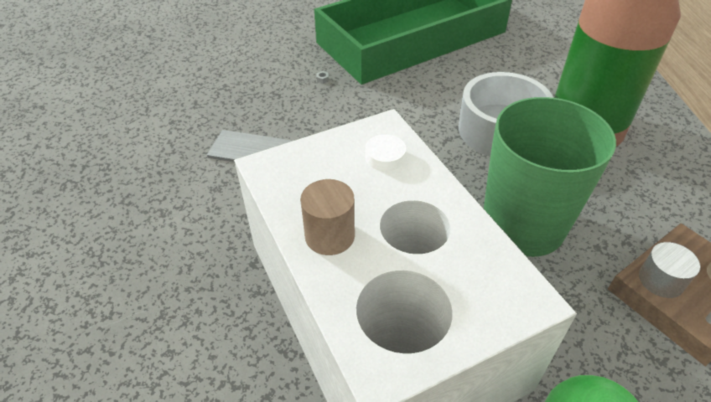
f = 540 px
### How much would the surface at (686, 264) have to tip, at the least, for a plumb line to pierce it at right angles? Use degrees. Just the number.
0

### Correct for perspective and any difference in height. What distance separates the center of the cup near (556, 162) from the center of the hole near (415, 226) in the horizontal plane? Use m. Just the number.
0.100

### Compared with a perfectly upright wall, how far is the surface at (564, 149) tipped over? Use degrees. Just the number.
4

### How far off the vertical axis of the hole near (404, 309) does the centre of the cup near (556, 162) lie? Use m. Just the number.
0.137

